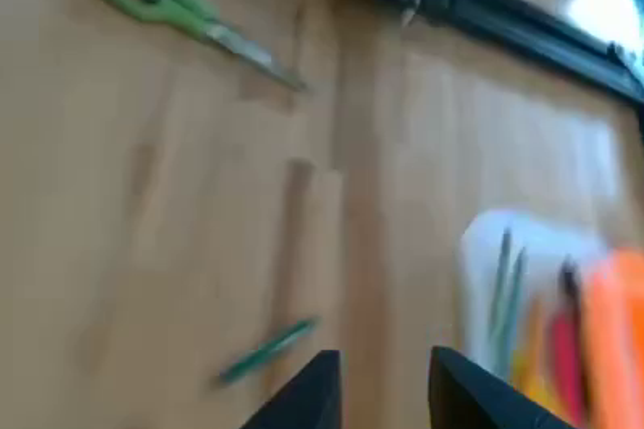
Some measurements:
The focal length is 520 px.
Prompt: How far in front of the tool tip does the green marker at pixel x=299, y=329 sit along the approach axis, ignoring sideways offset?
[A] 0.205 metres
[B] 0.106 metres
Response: A

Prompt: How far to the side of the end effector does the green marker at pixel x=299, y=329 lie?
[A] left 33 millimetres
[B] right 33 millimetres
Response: A

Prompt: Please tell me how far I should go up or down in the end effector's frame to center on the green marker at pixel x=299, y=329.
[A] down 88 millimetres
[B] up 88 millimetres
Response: A

